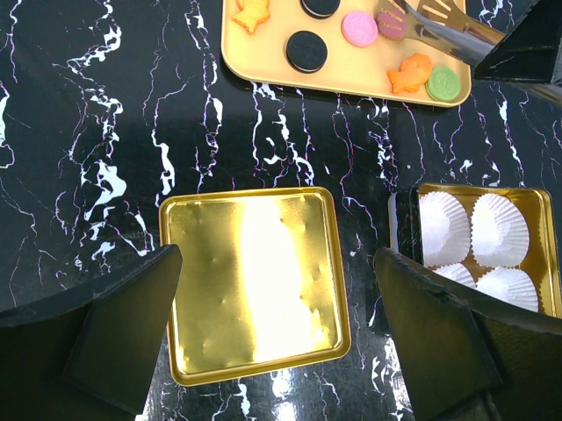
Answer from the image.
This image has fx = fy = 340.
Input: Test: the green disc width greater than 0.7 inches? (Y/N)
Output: Y
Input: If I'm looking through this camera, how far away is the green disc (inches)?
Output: 16.4 inches
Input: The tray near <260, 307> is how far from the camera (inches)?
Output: 13.4 inches
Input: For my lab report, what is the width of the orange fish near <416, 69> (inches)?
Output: 1.4 inches
